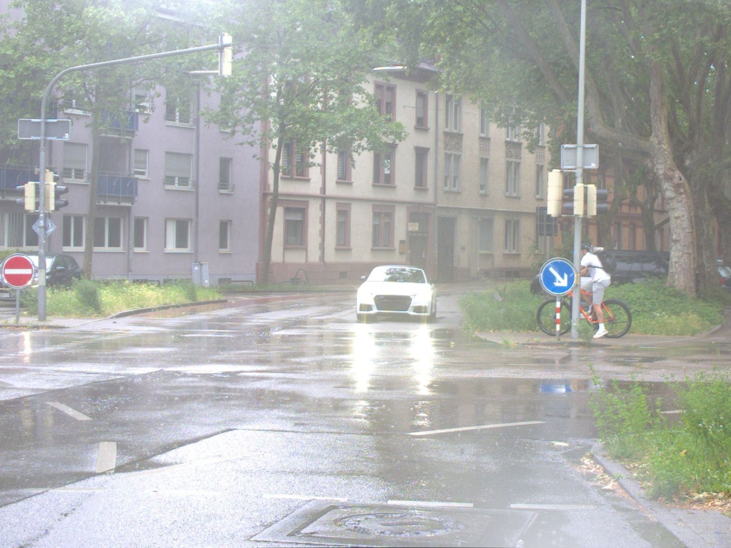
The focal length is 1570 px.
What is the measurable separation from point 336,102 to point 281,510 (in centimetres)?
5550

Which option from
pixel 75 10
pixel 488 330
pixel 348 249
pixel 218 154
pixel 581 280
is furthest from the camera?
pixel 348 249

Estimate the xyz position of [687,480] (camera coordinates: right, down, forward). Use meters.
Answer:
(1.93, 1.23, 9.38)

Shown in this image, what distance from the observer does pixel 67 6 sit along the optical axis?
53.3 metres

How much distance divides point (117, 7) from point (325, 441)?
4138 cm

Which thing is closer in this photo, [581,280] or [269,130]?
[581,280]

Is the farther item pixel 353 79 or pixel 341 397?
pixel 353 79

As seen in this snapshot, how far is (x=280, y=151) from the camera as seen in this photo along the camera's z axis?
73.1m

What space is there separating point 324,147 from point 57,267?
31553 mm

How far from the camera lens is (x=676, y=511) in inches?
363

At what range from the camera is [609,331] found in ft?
104

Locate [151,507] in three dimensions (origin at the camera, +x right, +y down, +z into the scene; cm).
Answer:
(-121, 131, 885)

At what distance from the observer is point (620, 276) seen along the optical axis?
30177mm

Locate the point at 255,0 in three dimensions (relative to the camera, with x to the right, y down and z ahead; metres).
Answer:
(-4.63, -11.44, 65.82)

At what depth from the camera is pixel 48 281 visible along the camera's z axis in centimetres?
2992

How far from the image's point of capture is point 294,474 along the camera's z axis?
10379 mm

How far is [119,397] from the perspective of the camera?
30136 mm

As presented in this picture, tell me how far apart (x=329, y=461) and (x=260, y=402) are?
3652mm

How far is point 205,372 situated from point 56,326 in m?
12.8

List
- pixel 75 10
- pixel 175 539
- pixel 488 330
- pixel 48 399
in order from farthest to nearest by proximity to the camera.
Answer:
pixel 75 10
pixel 488 330
pixel 48 399
pixel 175 539

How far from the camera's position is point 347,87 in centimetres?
6838

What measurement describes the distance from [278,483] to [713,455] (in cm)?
300

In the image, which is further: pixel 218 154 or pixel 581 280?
pixel 218 154
